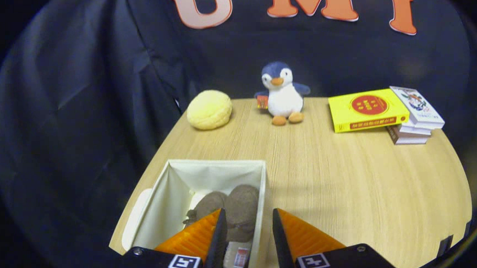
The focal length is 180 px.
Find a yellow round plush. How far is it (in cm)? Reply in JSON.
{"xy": [209, 109], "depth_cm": 57.0}
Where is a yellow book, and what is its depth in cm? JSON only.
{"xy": [368, 109], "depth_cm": 48.5}
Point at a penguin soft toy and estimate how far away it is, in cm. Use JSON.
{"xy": [281, 93], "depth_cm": 55.4}
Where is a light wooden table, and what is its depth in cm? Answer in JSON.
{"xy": [358, 181], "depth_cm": 38.3}
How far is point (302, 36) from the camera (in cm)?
57.7
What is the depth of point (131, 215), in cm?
39.5
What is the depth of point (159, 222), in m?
0.261
